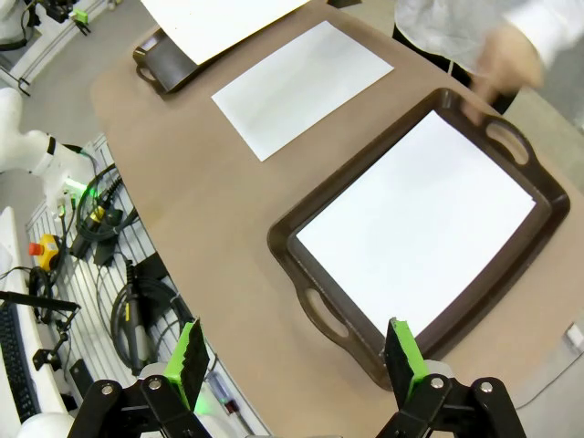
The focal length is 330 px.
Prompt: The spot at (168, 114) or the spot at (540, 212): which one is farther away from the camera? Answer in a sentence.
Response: Ranking the spot at (168, 114) and the spot at (540, 212) by depth, the farther comes out as the spot at (168, 114).

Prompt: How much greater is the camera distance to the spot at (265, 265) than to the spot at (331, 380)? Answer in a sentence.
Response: Relative to the camera, the spot at (265, 265) is deeper than the spot at (331, 380) by 74 mm.

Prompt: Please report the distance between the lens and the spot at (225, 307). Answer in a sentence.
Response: From the viewpoint of this photo, the spot at (225, 307) is 483 mm away.

